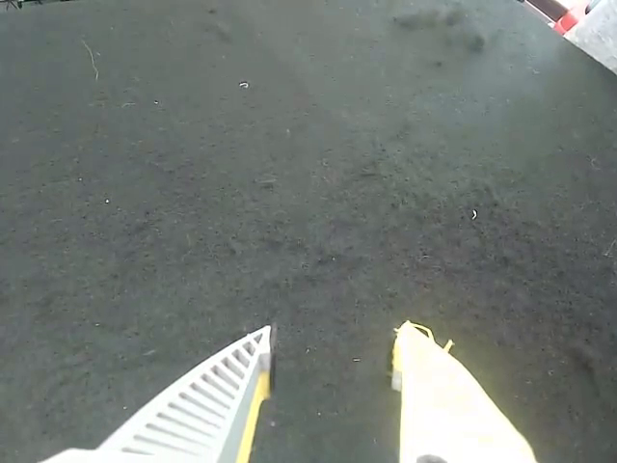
viewer distance to the spot at 437,128 = 30.6 centimetres
the spot at 420,154 depth from viewpoint = 29.1 centimetres
the spot at 353,415 distance to camera = 20.5 centimetres
